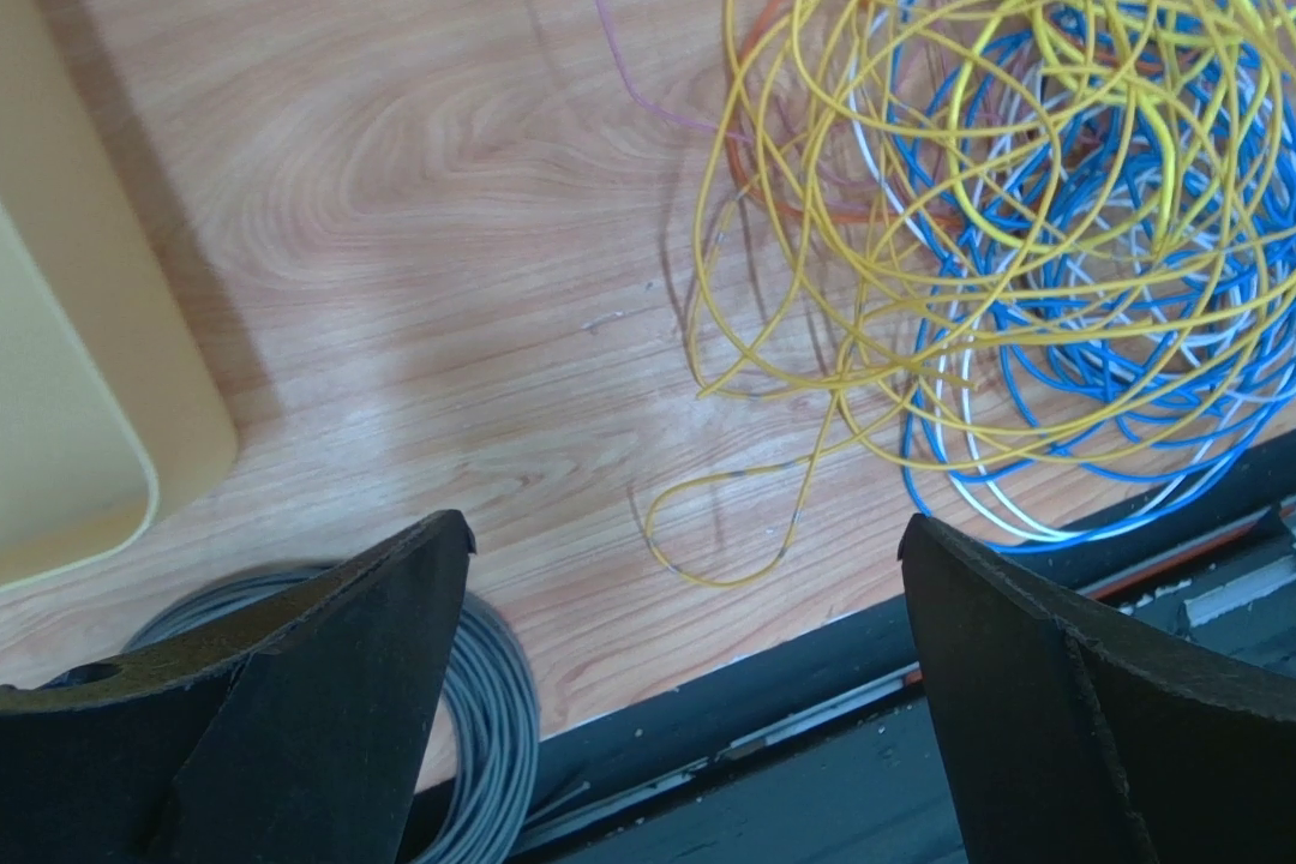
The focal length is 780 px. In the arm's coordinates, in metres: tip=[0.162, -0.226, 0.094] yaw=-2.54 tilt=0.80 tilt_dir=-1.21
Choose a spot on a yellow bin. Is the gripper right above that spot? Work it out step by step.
Yellow bin: pixel (71, 430)
Going straight down, the gripper lands at: (614, 470)
Error right in the picture ≈ -0.142 m
Error up in the picture ≈ 0.014 m
Picture right, in the arm's axes = (cos(yaw), sin(yaw)) = (cos(-2.54), sin(-2.54)) = (-0.824, -0.566)
Picture up, in the arm's axes = (-sin(yaw), cos(yaw)) = (0.566, -0.824)
Move = error right * picture right + error up * picture up = -0.142 * (-0.824, -0.566) + 0.014 * (0.566, -0.824) = (0.125, 0.069) m
Target = tip + move = (0.162, -0.226) + (0.125, 0.069) = (0.287, -0.157) m
Distance to move = sqrt(0.125^2 + 0.069^2) = 0.143 m
Lined up (within 0.02 m)? 0.143 >= 0.02, so no
